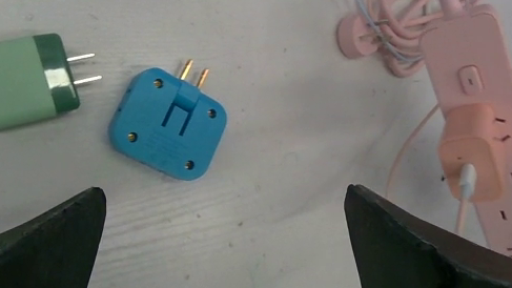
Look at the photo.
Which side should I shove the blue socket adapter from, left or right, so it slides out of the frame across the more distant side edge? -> left
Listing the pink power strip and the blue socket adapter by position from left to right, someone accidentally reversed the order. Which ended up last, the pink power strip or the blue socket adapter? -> the blue socket adapter
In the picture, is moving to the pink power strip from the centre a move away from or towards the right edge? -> towards
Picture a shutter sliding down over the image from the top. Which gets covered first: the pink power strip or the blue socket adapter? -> the pink power strip
